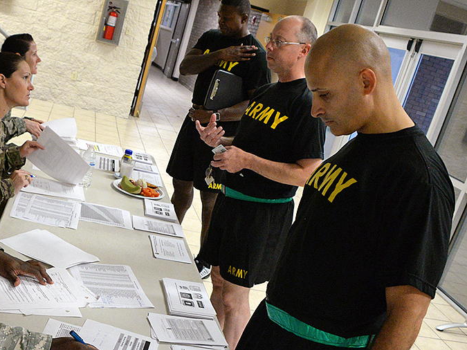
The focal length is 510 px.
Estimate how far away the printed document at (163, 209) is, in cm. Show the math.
Edges: (144, 199), (179, 223)
Actual span ≈ 21.5 cm
Span in pixels = √((179 - 144)² + (223 - 199)²) = 42 px
Depth = focal length × actual span / span in pixels = 510 × 21.5 / 42 = 261.1 cm
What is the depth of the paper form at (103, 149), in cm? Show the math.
Edges: (76, 143), (124, 152)
Actual span ≈ 33.1 cm
Span in pixels = √((124 - 76)² + (152 - 143)²) = 49 px
Depth = focal length × actual span / span in pixels = 510 × 33.1 / 49 = 344.5 cm
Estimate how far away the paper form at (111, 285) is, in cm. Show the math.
Edges: (69, 268), (154, 307)
Actual span ≈ 32.8 cm
Span in pixels = √((154 - 69)² + (307 - 268)²) = 94 px
Depth = focal length × actual span / span in pixels = 510 × 32.8 / 94 = 178.0 cm
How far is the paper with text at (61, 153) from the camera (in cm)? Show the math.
Edges: (36, 140), (82, 179)
Actual span ≈ 30.8 cm
Span in pixels = √((82 - 36)² + (179 - 140)²) = 60 px
Depth = focal length × actual span / span in pixels = 510 × 30.8 / 60 = 261.8 cm
